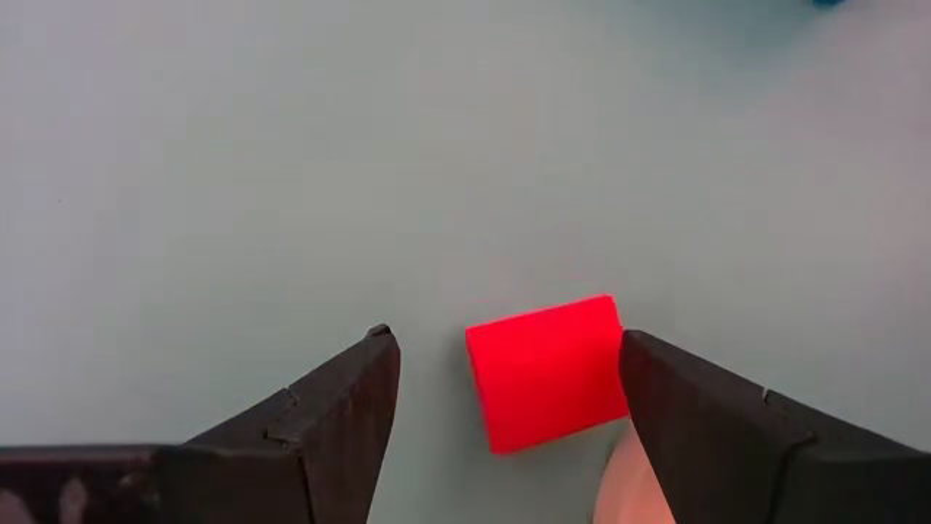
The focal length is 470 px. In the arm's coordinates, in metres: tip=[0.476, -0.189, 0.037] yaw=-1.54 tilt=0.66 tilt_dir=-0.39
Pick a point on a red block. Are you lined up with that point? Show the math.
Red block: at (547, 371)
Going straight down, the gripper lands at: (513, 348)
Offset right in the image ≈ 0.008 m
Offset up in the image ≈ -0.005 m
Image right, in the arm's axes = (cos(yaw), sin(yaw)) = (cos(-1.54), sin(-1.54)) = (0.031, -1.000)
Image up, in the arm's axes = (-sin(yaw), cos(yaw)) = (1.000, 0.031)
Move = offset right · image right + offset up · image up = 0.008 · (0.031, -1.000) + (-0.005) · (1.000, 0.031) = (-0.005, -0.008) m
New position = tip + move = (0.476, -0.189) + (-0.005, -0.008) = (0.471, -0.197) m
Distance to move = √((-0.005)² + (-0.008)²) = 0.009 m
Lined up (within 0.02 m)? 0.009 < 0.02, so yes
